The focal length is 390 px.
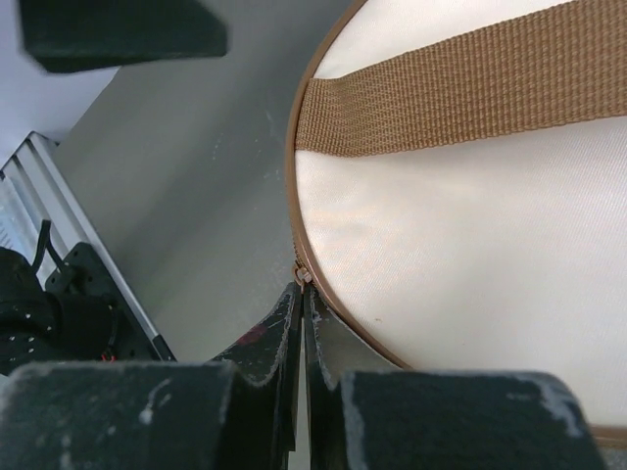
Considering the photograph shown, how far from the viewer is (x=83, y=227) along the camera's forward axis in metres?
0.432

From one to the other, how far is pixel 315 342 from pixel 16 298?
281 mm

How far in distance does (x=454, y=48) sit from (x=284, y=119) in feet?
0.842

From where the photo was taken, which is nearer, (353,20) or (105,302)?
(353,20)

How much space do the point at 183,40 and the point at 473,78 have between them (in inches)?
4.44

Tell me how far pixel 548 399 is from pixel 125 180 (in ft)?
1.511

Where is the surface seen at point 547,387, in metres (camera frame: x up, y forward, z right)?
(-0.013, 0.034, 0.021)

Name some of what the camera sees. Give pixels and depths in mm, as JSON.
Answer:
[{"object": "brown strap", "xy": [441, 92], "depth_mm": 120}]

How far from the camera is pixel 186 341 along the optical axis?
1.141 feet

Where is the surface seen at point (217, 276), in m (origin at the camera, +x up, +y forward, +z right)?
(-0.035, 0.350, -0.087)

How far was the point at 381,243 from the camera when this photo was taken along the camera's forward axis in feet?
0.394

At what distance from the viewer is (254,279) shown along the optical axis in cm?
33.5

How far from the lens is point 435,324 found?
0.364ft

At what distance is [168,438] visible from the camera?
0.031 metres

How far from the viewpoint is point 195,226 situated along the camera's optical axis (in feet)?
1.223

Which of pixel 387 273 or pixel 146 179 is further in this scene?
pixel 146 179

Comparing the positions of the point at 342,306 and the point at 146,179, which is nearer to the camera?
the point at 342,306

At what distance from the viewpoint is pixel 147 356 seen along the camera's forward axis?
349 millimetres
